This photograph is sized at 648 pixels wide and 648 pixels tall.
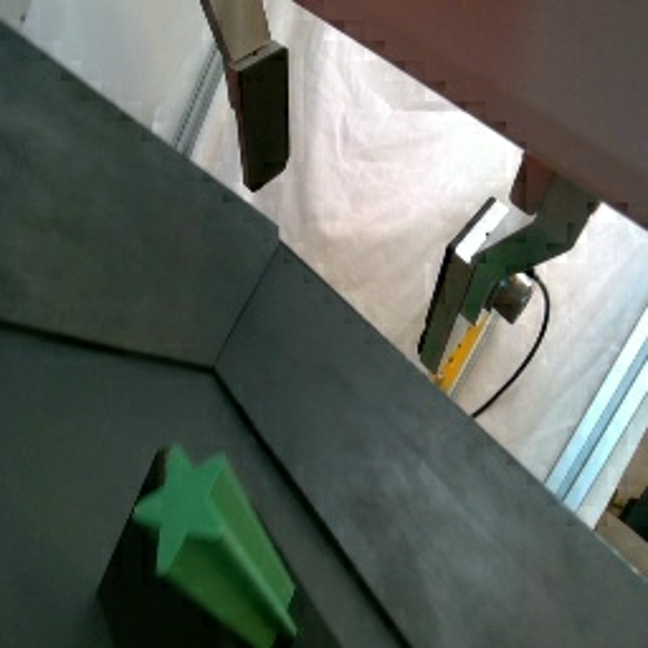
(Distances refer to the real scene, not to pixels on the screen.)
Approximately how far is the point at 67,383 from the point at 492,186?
0.583 metres

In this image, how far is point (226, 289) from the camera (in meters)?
0.549

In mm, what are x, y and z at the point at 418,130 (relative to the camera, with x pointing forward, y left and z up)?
(680, -177, 254)

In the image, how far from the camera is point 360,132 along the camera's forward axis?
0.736 m

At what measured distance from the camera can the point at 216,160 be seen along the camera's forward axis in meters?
0.902

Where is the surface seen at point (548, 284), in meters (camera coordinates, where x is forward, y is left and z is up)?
(0.538, -0.317, 0.043)

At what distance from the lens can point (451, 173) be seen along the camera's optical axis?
0.637 metres

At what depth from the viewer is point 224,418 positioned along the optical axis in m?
0.454

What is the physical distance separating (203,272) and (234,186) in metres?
0.390

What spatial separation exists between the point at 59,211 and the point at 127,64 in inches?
27.52

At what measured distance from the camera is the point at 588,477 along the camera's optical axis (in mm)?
452

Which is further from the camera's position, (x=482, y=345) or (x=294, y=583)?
(x=482, y=345)

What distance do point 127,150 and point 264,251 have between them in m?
0.234

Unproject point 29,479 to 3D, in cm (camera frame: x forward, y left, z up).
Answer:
(24.5, 18.0, -7.2)

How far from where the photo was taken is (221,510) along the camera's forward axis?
15.3 cm

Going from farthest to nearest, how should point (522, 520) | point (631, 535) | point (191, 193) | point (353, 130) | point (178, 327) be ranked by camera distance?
point (631, 535)
point (353, 130)
point (191, 193)
point (178, 327)
point (522, 520)

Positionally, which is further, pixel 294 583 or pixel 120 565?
pixel 294 583

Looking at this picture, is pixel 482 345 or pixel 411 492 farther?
pixel 482 345

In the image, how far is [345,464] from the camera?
438mm

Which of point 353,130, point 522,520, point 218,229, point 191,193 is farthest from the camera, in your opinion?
point 353,130

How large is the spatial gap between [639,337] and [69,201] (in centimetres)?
63.4

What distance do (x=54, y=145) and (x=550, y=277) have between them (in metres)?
0.599

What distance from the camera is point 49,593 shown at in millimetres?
205
